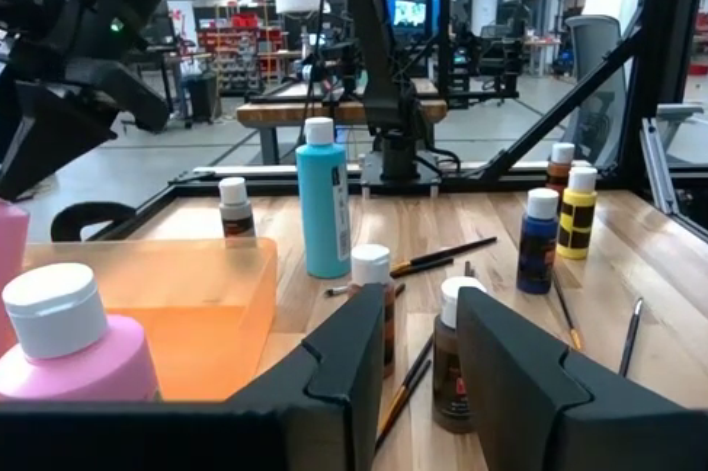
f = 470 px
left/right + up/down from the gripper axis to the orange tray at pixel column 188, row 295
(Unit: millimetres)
Left by 183 millimetres, down by 141 millimetres.
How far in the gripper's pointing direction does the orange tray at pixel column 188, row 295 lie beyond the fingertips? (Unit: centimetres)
28.0 centimetres.
